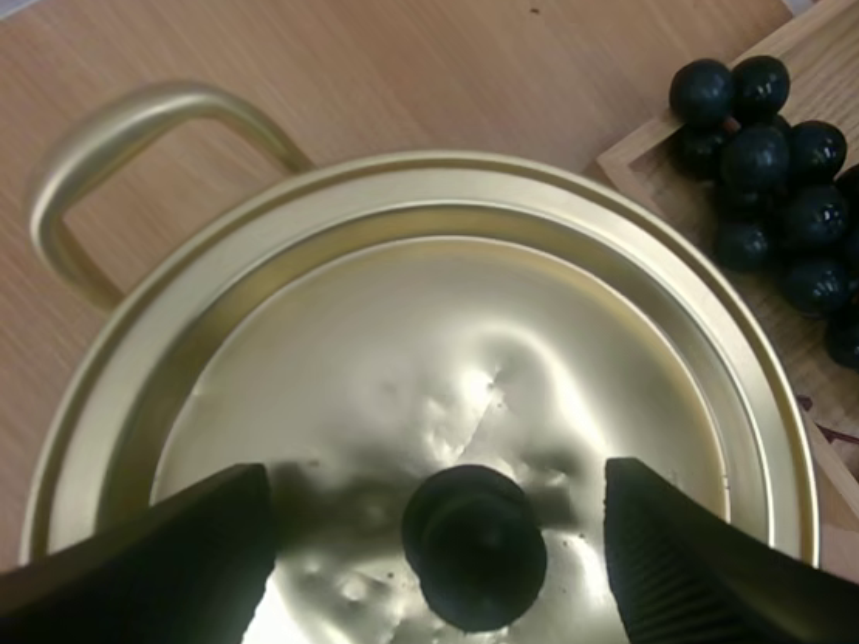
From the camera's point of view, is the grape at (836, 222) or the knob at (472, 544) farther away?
the grape
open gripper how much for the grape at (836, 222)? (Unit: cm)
2cm
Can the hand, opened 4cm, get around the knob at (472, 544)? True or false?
true
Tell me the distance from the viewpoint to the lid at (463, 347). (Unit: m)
0.14m
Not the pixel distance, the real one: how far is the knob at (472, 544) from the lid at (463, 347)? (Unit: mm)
47mm
